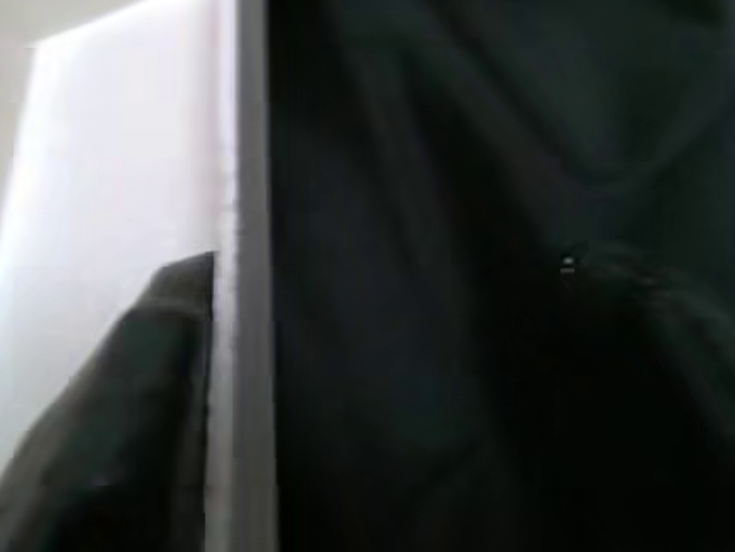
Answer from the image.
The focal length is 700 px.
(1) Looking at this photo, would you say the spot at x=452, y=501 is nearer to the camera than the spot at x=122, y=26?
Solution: yes
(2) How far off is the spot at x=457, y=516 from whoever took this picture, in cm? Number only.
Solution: 11.1
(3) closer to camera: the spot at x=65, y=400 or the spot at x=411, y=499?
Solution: spot at x=65, y=400
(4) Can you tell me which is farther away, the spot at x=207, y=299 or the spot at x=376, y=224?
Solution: spot at x=376, y=224
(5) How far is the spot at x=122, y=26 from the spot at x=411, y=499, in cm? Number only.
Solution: 13.4
